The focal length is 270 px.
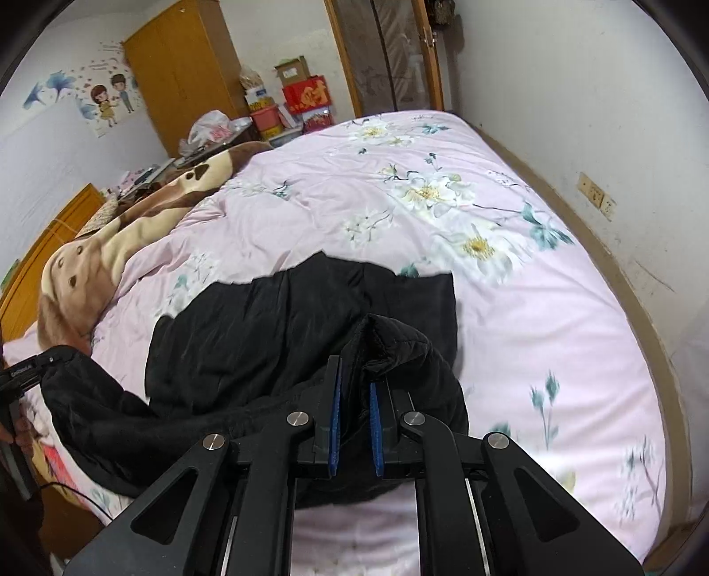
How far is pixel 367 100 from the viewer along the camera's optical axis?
234.1 centimetres

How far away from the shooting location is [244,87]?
5.937 ft

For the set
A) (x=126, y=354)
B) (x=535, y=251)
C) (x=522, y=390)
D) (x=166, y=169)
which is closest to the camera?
(x=522, y=390)

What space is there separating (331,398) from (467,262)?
1.241ft

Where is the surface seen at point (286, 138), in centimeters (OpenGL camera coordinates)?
(-61.9, 147.1, -217.8)

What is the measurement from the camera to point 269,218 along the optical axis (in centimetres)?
64.1

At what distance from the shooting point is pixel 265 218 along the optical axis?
2.110 ft

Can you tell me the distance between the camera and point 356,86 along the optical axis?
6.940 feet

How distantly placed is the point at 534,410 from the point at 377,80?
10.079 ft

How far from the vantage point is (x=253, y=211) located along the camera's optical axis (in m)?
0.67

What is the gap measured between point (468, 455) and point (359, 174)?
72.5 centimetres

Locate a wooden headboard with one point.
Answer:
(53, 230)

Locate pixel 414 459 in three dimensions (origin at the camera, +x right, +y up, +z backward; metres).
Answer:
(0.017, -0.044, -0.064)

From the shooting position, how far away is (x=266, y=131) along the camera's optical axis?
2084mm

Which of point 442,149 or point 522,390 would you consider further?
point 442,149

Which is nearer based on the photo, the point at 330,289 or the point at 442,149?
the point at 330,289

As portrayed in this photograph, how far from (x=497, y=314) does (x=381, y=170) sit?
506 millimetres

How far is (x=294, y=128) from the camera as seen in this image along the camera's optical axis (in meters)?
2.17
